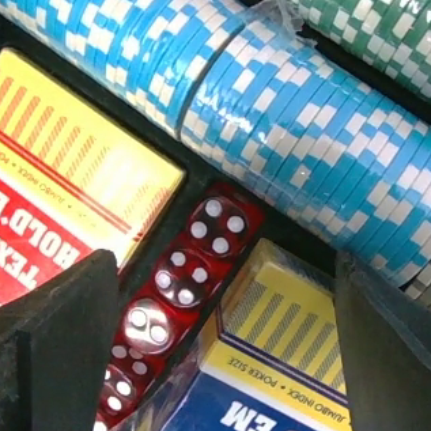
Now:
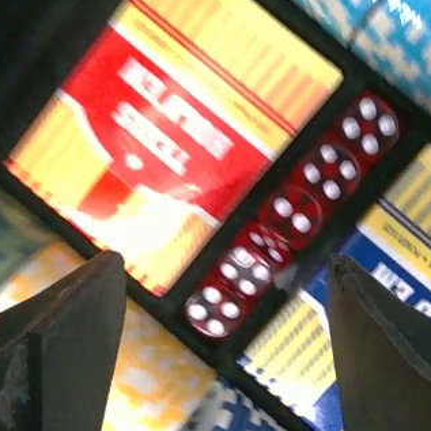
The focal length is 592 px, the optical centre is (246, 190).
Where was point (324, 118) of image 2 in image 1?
[171, 220]
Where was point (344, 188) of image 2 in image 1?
[200, 292]
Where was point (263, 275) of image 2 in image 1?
[127, 390]
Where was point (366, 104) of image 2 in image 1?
[211, 202]
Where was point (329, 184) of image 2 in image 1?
[184, 290]
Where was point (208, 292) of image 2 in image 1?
hidden
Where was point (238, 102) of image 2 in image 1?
[81, 211]
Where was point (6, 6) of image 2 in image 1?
out of view
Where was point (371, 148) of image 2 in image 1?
[222, 250]
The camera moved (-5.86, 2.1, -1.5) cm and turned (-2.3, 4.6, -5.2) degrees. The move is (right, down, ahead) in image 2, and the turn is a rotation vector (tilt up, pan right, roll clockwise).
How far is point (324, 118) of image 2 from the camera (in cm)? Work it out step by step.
Same point in image 1: (171, 220)
Lens distortion: small
Without the rotation = (171, 220) rotated by (2.3, -4.6, 5.2) degrees = (121, 187)
Parallax in x = 121 - 324 = -203 px
Pixels from centre = 121 - 246 = -125 px
Depth = (focal length * move right - pixels from centre * move ahead) / parallax = (592 * (-5.86) - (-125) * (-1.5)) / (-203) = (-3469.12 - 187.5) / (-203) = -3656.62 / (-203) = 18.0 cm
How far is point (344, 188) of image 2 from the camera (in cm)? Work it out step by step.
Same point in image 1: (200, 292)
Lens distortion: small
Without the rotation = (200, 292) rotated by (2.3, -4.6, 5.2) degrees = (144, 262)
Parallax in x = 144 - 344 = -200 px
Pixels from centre = 144 - 246 = -102 px
Depth = (focal length * move right - pixels from centre * move ahead) / parallax = (592 * (-5.86) - (-102) * (-1.5)) / (-200) = (-3469.12 - 153) / (-200) = -3622.12 / (-200) = 18.1 cm
